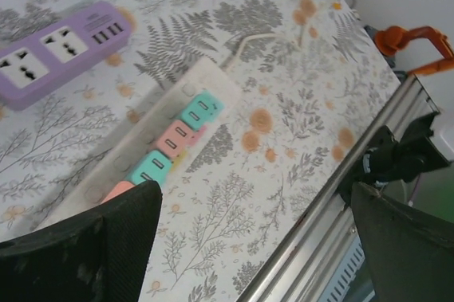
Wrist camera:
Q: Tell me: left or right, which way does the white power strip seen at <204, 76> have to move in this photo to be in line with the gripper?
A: right
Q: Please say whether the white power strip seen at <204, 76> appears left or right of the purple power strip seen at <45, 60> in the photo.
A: right
